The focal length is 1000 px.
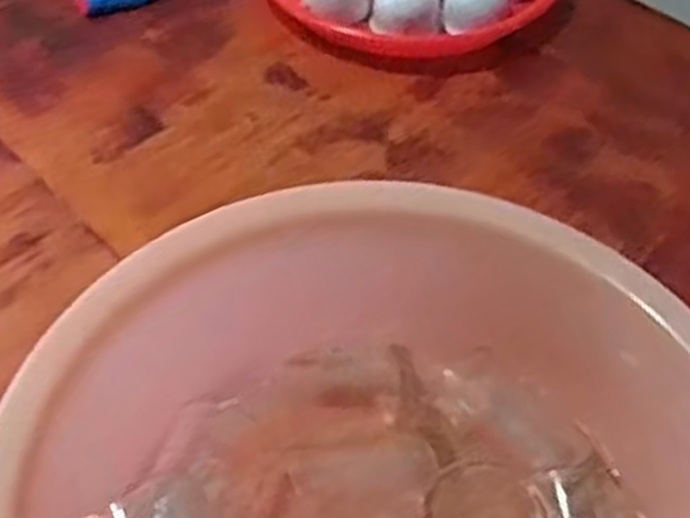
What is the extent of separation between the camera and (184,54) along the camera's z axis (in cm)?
75.7

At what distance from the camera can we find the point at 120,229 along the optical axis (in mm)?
631

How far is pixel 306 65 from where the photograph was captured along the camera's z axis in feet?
2.419

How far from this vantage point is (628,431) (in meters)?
0.493

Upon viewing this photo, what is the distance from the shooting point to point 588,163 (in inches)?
27.69

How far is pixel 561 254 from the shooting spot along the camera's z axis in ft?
1.642

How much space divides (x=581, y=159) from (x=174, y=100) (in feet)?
0.967

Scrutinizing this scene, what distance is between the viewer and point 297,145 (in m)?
0.699

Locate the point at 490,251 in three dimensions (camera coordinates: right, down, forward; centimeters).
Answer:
(7.5, -0.4, 51.8)

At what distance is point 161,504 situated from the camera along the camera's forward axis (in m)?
0.479

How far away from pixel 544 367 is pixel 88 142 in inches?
13.83

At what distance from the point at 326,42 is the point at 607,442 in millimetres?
389

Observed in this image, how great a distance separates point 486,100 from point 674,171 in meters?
0.138

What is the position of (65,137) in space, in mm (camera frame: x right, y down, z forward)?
(-196, -85, 688)

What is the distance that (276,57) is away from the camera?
2.438ft

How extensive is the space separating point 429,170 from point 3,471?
1.229 ft

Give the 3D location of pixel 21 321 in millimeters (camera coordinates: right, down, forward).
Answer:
(-191, 36, 590)

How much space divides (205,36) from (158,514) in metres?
0.414
